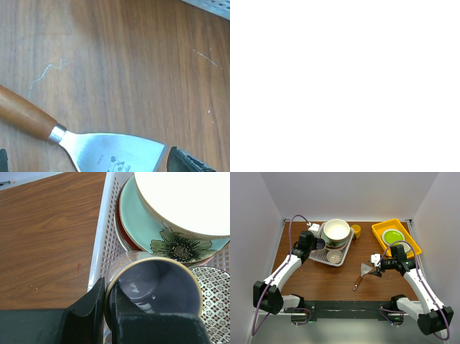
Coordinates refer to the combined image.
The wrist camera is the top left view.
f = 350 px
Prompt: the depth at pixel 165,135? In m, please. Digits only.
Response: 0.360

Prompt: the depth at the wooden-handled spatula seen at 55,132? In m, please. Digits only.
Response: 0.307

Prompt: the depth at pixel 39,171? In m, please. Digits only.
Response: 0.312

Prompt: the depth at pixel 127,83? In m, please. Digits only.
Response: 0.359

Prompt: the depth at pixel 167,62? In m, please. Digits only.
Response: 0.379

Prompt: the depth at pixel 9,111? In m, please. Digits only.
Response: 0.295

